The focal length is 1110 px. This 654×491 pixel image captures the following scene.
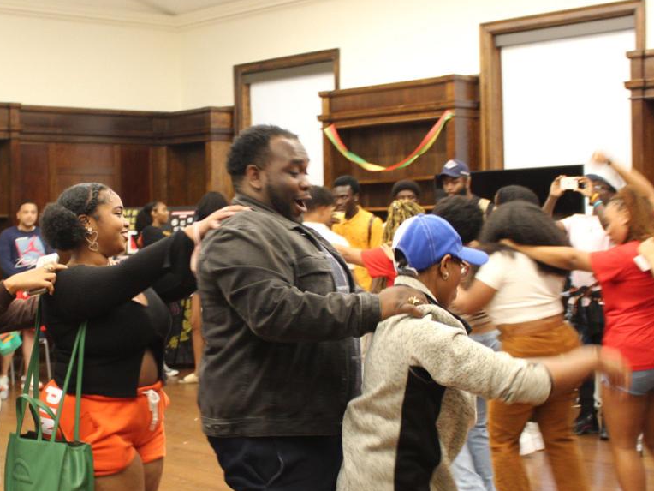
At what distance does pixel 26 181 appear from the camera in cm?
1137

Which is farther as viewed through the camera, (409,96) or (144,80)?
(144,80)

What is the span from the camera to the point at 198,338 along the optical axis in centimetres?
749

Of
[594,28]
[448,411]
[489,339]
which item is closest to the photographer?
[448,411]

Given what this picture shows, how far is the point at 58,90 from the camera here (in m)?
11.9

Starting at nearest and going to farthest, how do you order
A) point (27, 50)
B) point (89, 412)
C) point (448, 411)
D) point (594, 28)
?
point (448, 411) → point (89, 412) → point (594, 28) → point (27, 50)

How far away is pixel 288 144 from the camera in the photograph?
2.73 m

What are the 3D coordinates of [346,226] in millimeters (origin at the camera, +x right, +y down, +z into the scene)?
(126, -127, 7560)

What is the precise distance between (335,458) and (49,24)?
33.0 feet

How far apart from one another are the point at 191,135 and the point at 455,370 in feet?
33.7

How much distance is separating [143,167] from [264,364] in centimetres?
1024

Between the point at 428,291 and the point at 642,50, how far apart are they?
22.0ft

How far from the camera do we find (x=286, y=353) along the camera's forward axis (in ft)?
8.55

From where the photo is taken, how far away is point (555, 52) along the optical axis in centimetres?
966

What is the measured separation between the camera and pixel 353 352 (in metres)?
2.73

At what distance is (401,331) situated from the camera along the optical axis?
2411 mm

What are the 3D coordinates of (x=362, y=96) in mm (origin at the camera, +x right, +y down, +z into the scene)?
(328, -1405, 10541)

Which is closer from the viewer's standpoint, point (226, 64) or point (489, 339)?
point (489, 339)

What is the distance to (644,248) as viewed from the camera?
393 centimetres

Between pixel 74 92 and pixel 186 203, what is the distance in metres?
1.81

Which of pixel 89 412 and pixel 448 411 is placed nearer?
pixel 448 411

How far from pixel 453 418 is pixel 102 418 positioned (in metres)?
1.00

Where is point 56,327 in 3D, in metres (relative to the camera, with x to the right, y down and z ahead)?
(-0.74, 0.22, 2.96)
